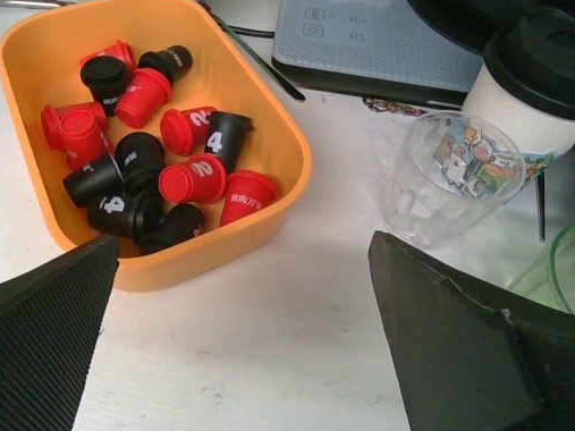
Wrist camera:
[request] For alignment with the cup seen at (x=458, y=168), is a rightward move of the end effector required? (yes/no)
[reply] Yes.
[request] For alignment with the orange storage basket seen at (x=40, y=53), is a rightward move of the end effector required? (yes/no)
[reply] No.
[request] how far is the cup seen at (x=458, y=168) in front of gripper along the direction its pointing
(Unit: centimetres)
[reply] Roughly 13.9 centimetres ahead of the tips.
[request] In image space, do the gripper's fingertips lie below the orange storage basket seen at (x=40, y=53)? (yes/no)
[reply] Yes.
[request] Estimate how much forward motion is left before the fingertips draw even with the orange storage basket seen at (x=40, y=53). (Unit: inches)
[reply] About 9.2 inches along the axis.
